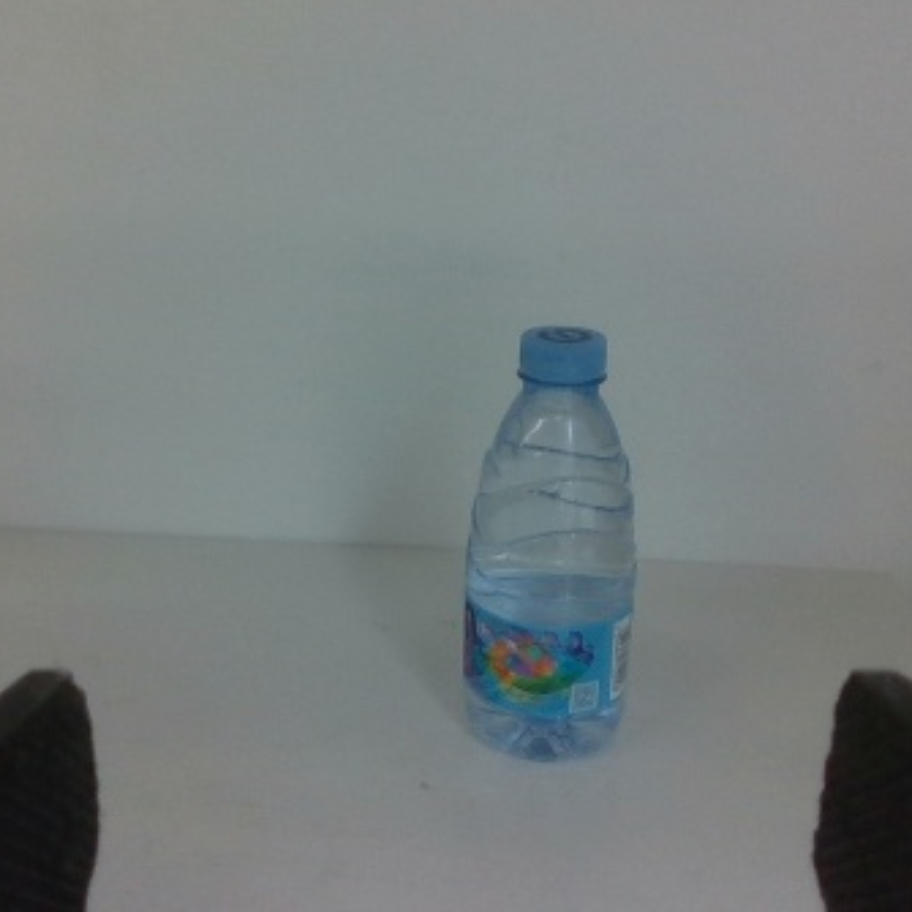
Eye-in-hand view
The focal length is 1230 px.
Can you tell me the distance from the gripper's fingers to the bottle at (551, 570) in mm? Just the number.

344

